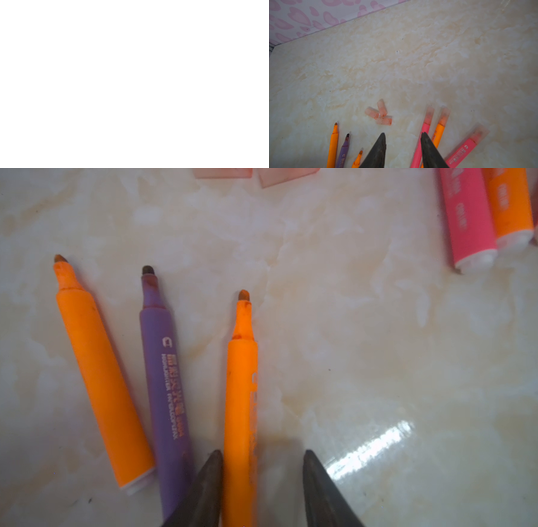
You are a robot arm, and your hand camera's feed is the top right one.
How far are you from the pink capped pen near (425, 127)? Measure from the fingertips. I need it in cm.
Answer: 12.6cm.
